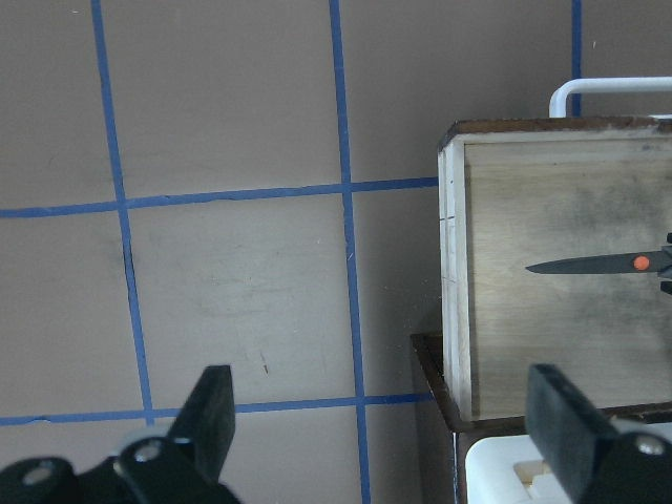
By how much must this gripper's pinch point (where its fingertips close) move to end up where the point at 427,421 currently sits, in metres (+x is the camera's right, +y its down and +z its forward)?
(0.064, 0.116, 0.284)

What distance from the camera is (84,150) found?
1.685ft

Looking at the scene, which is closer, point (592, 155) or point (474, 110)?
point (592, 155)

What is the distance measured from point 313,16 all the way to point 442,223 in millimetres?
256

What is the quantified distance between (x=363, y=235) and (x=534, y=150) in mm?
200

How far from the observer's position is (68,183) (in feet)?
1.701

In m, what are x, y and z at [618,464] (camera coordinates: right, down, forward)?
(0.051, 0.040, 0.091)

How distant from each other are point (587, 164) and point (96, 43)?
0.484 m

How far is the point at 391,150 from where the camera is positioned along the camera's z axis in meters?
0.510

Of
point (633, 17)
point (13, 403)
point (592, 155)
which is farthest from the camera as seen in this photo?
point (13, 403)

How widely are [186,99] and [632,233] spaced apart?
0.437m

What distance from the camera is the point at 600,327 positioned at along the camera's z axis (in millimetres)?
404

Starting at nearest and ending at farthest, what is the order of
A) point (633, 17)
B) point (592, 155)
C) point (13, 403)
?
1. point (592, 155)
2. point (633, 17)
3. point (13, 403)

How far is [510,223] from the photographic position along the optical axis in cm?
40.6

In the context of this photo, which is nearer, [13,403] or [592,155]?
[592,155]

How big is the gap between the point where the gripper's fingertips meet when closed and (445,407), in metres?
0.226

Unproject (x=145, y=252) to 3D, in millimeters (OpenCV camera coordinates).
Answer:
(-214, 2, 527)

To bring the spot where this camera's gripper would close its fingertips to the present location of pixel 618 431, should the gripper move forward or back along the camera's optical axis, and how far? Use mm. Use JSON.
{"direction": "back", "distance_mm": 51}

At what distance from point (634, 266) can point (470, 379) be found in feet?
0.502

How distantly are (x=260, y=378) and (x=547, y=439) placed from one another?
45.1 centimetres

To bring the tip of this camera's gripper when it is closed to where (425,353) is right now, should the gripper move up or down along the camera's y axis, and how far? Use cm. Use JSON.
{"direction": "down", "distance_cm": 6.0}

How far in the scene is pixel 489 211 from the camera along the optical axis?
15.99 inches

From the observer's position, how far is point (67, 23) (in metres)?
0.497

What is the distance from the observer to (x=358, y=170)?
20.20 inches

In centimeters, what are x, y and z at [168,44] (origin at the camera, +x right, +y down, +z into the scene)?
(-17.9, -21.0, 49.8)

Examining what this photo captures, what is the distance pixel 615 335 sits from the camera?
40.4 cm

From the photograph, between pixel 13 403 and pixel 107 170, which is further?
pixel 13 403
